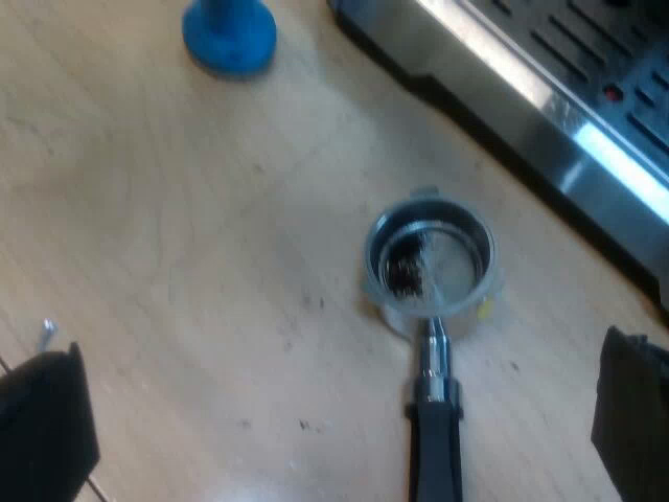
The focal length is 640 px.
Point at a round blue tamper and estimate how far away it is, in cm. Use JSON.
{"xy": [229, 37], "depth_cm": 33.3}
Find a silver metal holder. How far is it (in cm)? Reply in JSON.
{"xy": [483, 251], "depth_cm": 30.2}
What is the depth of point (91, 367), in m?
0.284
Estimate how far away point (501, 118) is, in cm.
32.1
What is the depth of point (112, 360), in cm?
28.6
